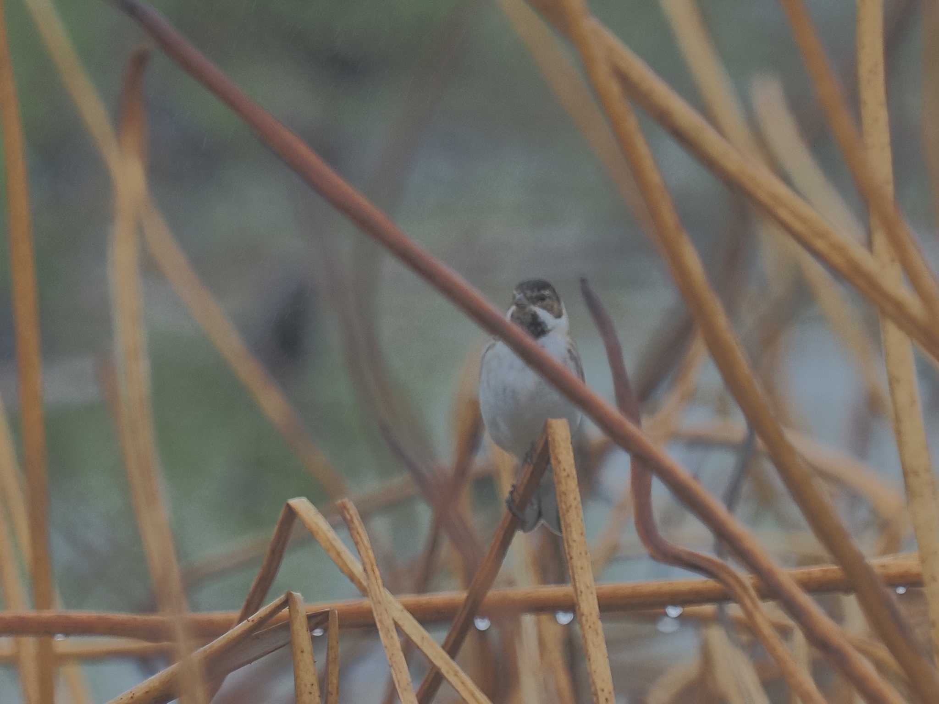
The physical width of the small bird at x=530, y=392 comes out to 5.3 cm.
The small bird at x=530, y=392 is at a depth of 89.7 cm.
